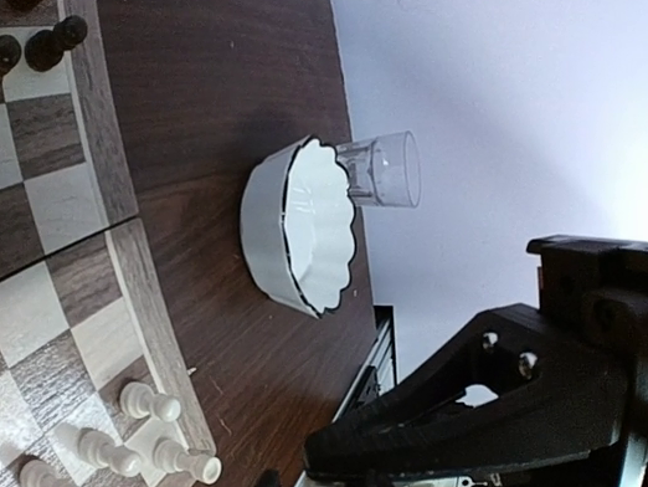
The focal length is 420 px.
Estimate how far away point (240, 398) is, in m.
0.292
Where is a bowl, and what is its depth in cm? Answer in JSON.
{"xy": [267, 210], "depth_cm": 27.1}
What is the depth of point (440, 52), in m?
0.489
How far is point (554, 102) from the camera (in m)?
0.460
